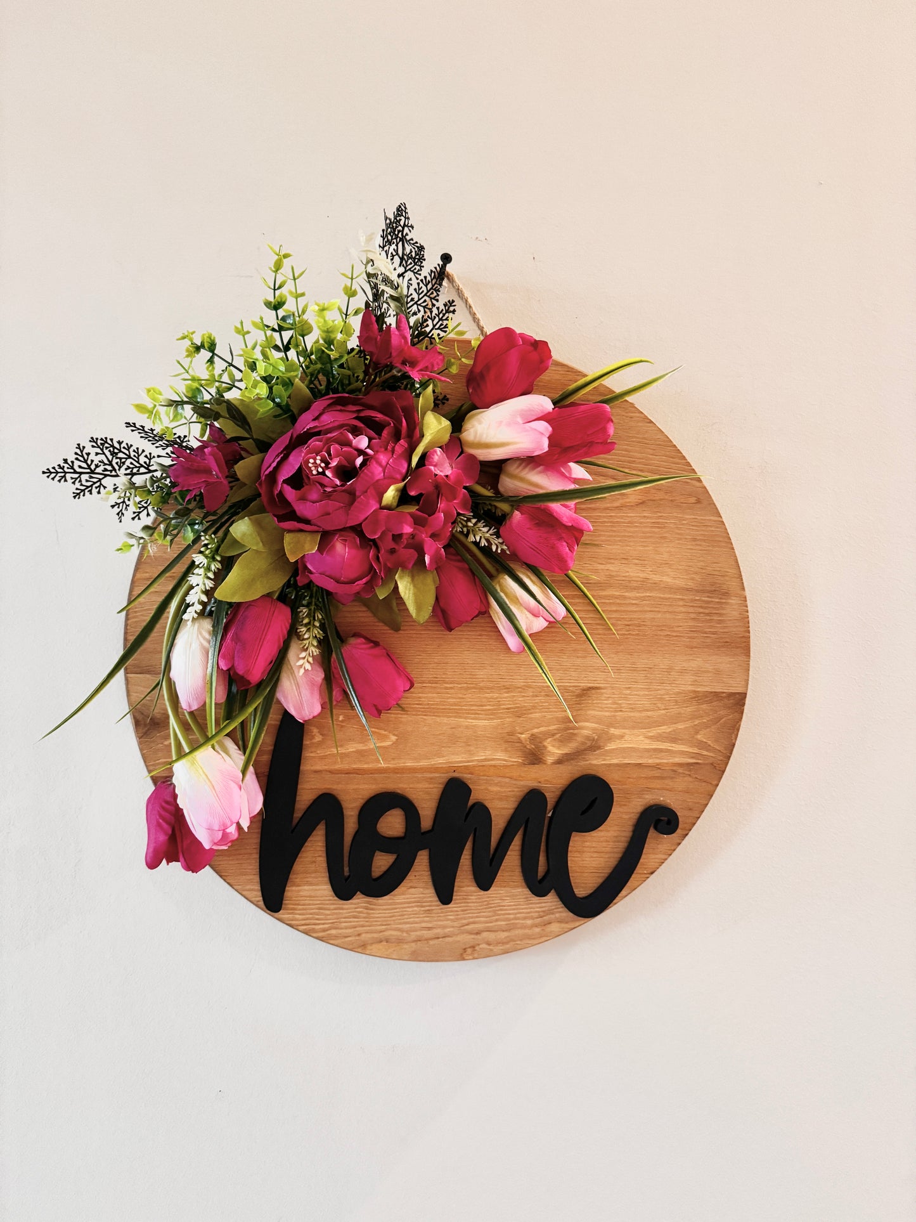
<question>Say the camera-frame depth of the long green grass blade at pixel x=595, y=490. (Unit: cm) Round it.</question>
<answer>48 centimeters</answer>
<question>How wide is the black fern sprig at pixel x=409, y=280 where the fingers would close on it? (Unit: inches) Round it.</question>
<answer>2 inches</answer>
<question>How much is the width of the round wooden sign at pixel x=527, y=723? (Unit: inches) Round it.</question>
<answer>14 inches</answer>
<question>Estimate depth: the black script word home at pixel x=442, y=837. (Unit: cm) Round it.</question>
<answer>56 centimeters</answer>
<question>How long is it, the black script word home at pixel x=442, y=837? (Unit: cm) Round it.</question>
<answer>24 centimeters</answer>
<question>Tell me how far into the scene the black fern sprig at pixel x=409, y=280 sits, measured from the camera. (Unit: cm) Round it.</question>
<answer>53 centimeters</answer>
